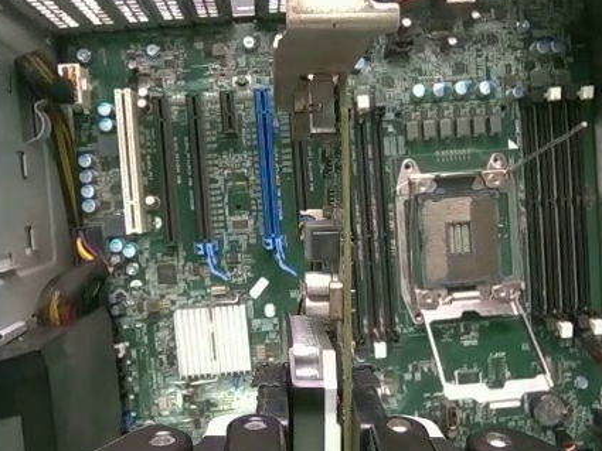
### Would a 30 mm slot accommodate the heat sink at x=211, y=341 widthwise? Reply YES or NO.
NO

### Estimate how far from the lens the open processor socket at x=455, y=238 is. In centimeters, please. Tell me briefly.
The depth of the open processor socket at x=455, y=238 is 34.6 cm.

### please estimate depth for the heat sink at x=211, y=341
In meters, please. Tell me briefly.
The z-distance from the camera to the heat sink at x=211, y=341 is 0.340 m.

